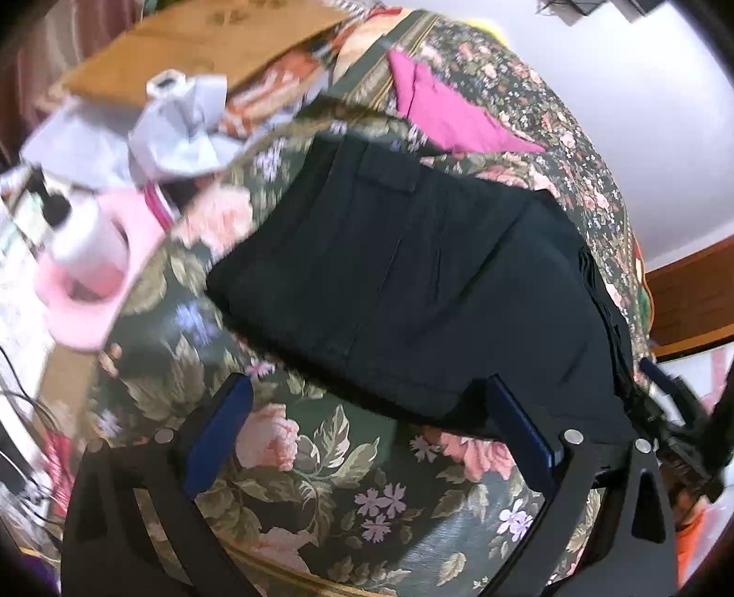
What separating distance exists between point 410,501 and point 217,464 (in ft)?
0.270

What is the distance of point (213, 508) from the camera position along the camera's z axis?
0.085m

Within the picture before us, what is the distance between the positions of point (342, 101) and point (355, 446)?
29.8cm

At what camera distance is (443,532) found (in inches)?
3.67

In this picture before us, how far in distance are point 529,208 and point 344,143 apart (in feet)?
0.577

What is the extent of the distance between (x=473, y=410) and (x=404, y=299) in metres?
0.068

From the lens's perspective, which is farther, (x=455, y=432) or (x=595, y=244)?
(x=595, y=244)

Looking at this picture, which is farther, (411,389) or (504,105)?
(504,105)

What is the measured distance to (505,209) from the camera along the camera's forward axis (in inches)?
8.27

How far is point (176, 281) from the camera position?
13.6cm

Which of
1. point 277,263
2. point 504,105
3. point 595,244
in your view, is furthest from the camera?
point 504,105

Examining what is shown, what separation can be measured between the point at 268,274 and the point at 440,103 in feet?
1.180

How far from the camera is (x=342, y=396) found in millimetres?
136

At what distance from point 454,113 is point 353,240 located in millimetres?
326

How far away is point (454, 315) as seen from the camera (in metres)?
0.152

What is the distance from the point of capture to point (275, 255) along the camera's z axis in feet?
0.496

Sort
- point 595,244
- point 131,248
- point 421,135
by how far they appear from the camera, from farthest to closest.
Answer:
point 595,244
point 421,135
point 131,248

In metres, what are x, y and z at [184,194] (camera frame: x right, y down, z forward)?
(-0.188, -0.106, 0.237)

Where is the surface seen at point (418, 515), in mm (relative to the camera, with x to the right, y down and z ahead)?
(22, 96, 98)

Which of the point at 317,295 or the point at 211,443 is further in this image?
the point at 317,295

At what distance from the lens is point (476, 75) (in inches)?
16.81

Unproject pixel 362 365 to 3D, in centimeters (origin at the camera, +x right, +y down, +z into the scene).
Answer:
(-0.2, 3.0, 12.8)

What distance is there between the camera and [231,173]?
0.577 ft
